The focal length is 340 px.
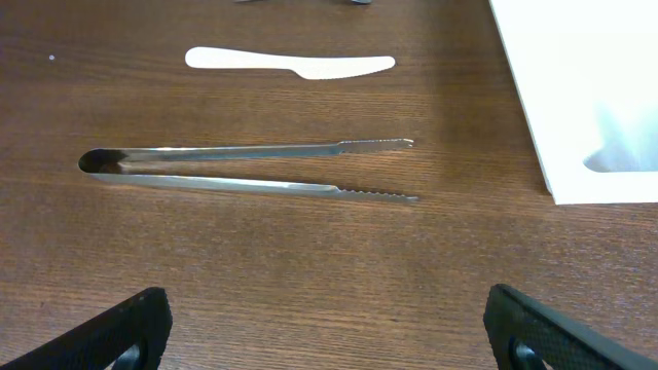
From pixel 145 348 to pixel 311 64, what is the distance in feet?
0.771

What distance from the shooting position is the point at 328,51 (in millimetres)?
274

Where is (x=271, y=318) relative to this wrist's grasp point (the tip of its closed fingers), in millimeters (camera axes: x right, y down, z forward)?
(-32, 40, 90)

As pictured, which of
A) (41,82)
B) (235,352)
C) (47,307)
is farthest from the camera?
(41,82)

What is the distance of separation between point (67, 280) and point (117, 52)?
0.674 ft

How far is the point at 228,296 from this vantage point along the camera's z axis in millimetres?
193

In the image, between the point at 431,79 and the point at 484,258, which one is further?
the point at 431,79

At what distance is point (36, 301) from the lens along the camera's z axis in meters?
0.204

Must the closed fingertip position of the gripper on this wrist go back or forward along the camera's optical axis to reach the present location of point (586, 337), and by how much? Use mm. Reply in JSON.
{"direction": "back", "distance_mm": 32}

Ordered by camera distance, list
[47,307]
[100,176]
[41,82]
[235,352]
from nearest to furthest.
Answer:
1. [235,352]
2. [47,307]
3. [100,176]
4. [41,82]

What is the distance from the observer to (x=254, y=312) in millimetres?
188

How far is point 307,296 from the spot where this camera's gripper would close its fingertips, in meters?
0.099

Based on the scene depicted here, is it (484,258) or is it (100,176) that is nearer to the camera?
(484,258)

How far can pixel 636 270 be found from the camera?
6.98 inches

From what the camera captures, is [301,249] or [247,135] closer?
[301,249]

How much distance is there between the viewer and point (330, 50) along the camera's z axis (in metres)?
0.274

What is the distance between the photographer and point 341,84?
256mm

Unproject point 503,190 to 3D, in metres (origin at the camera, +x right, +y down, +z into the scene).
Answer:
(0.107, 0.003, 0.206)

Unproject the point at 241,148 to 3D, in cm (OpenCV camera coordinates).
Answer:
(-6.4, -2.7, 23.8)

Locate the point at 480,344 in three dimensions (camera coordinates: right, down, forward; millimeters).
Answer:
(77, 81, 170)

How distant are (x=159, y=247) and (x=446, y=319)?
0.177 metres

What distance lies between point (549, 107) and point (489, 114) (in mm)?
59

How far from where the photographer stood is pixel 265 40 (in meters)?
0.288

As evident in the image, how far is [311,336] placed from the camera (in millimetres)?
180

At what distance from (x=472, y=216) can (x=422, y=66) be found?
4.93 inches

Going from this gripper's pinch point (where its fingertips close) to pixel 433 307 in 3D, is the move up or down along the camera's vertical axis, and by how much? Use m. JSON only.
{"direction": "down", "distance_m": 0.032}

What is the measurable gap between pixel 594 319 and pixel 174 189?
25.9 cm
